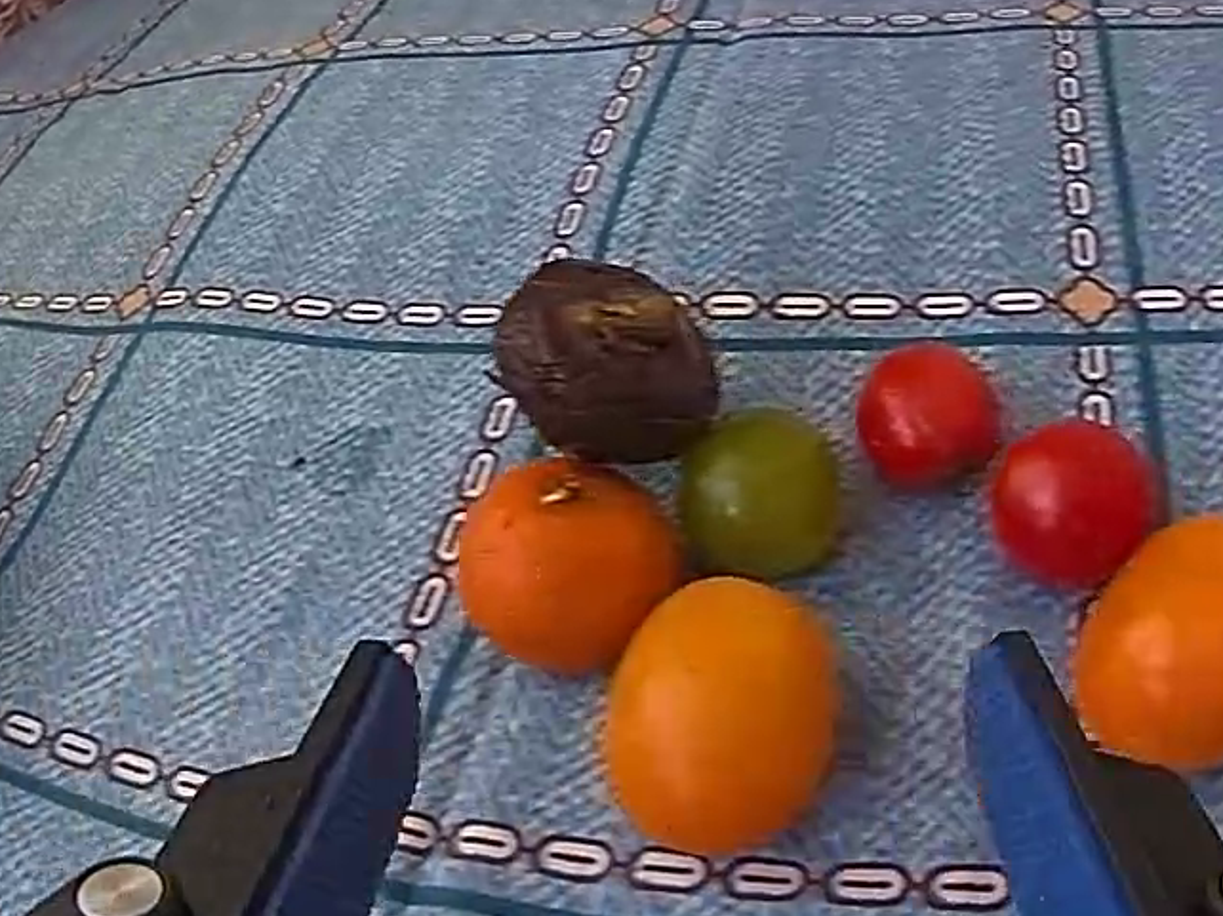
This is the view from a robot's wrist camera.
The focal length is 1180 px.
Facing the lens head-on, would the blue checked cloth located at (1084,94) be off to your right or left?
left
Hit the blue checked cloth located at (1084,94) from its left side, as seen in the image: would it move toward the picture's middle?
no
